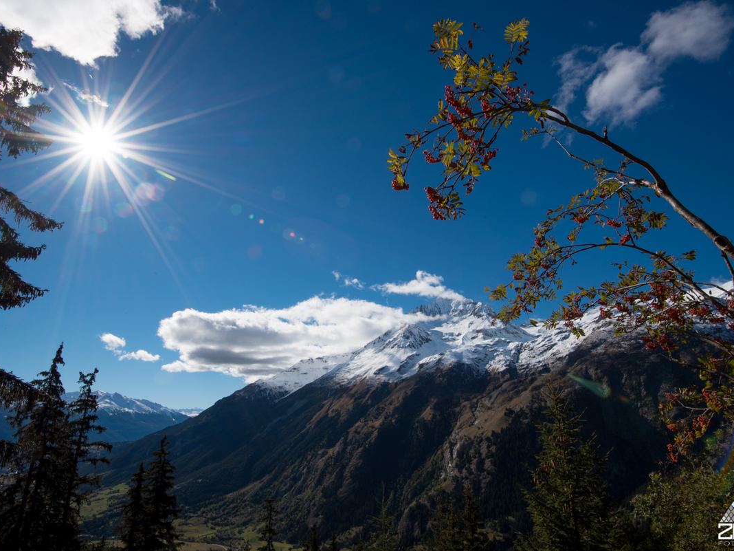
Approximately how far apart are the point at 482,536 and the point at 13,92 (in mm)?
48112

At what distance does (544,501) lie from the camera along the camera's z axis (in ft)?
58.3

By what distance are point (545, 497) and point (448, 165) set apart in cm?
2095

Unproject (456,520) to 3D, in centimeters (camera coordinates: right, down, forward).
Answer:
(956, 2583, 3488)

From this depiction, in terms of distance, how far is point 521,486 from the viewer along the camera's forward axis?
19.0m

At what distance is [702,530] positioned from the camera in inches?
560

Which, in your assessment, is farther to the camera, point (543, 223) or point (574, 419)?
point (574, 419)

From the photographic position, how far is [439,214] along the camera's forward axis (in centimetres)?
481

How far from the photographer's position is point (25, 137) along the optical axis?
1297 centimetres

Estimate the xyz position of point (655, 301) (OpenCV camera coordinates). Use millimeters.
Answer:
(5147, 452, 5801)

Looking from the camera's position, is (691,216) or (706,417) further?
(706,417)

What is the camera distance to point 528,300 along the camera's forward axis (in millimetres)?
5612

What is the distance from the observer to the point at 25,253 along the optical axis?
12445mm

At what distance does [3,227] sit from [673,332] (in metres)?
20.1

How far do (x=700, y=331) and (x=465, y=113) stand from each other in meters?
5.93

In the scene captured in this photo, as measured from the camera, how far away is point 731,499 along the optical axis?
13668 mm

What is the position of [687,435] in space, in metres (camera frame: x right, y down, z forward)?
(5.86, 2.91, 5.95)

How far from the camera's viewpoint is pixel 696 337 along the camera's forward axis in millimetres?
6006

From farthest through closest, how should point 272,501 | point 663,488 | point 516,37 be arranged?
1. point 272,501
2. point 663,488
3. point 516,37

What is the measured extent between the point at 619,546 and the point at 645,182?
61.1ft

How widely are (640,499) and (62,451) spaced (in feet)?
122

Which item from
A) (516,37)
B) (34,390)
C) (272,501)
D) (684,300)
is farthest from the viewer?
(272,501)

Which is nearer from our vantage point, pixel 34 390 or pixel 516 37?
pixel 516 37
